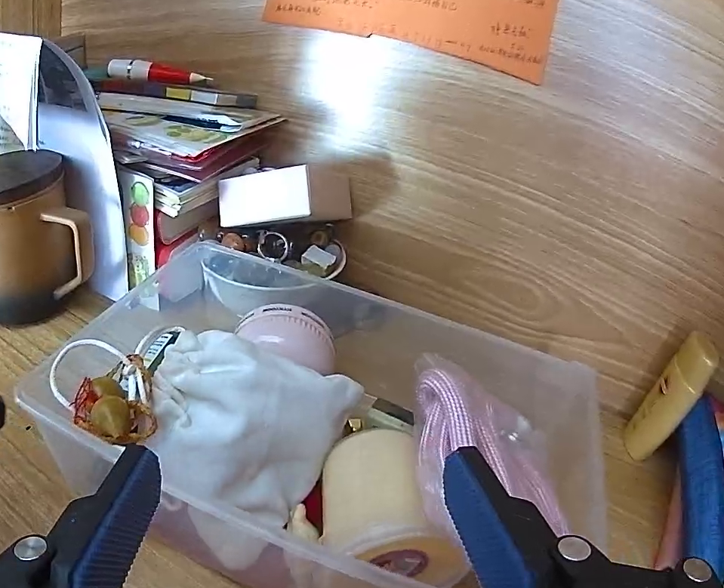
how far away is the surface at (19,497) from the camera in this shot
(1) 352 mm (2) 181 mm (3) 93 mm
(2) 181 mm
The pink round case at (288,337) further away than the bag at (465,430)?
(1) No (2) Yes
(2) Yes
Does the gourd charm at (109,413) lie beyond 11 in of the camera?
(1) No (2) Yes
(1) No
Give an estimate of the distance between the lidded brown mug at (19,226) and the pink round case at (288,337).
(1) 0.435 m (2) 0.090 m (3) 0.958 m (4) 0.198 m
(4) 0.198 m
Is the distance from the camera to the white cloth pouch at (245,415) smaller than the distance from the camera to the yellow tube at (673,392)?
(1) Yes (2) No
(1) Yes
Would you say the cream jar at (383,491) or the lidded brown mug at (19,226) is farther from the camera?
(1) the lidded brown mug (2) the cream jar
(1) the lidded brown mug
